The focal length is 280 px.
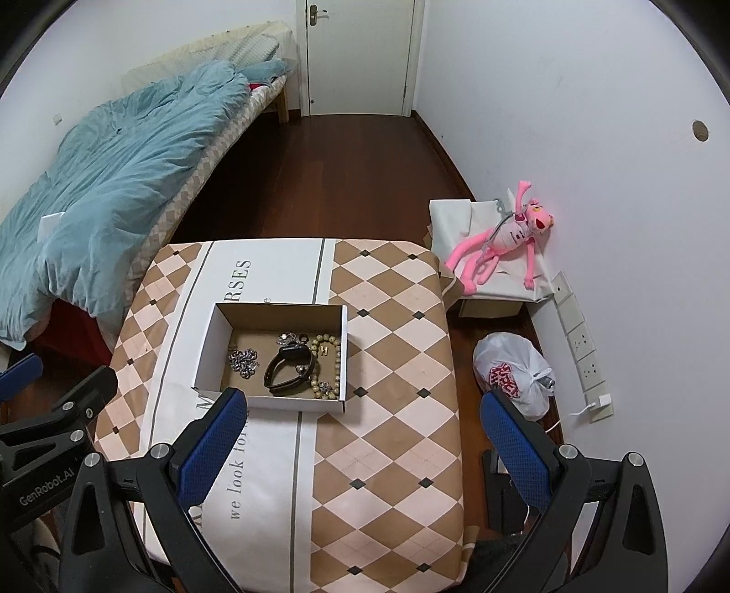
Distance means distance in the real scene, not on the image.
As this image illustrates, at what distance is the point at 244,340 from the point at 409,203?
1139 millimetres

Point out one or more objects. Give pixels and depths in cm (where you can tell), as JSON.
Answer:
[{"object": "open cardboard box", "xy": [208, 347], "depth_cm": 31.5}, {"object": "black watch band", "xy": [285, 367]}, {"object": "pink plush toy", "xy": [502, 242], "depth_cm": 79.4}, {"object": "silver chain", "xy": [244, 361]}, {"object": "white plastic bag", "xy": [511, 379], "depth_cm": 62.9}, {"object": "checked cloth", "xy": [393, 365], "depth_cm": 37.8}]

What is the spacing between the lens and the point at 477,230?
35.89 inches

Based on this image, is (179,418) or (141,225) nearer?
(179,418)

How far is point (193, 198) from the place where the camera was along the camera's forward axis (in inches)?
26.20

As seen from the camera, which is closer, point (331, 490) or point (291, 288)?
point (331, 490)

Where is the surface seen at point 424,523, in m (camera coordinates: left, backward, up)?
(-0.075, -0.265, -0.259)

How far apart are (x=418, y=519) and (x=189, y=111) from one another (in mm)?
1264

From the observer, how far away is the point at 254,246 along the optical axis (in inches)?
19.17

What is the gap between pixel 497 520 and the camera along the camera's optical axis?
0.559 meters

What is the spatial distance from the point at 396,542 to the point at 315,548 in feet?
0.318

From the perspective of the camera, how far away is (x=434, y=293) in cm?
44.3

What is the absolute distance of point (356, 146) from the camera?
161.5 centimetres

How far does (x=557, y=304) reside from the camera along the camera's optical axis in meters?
0.709

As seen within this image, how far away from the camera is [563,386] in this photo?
0.670m

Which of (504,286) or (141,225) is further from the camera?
(504,286)

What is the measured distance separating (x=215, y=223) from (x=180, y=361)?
1050 millimetres

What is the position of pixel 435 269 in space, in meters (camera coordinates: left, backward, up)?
(-0.125, -0.474, 0.072)
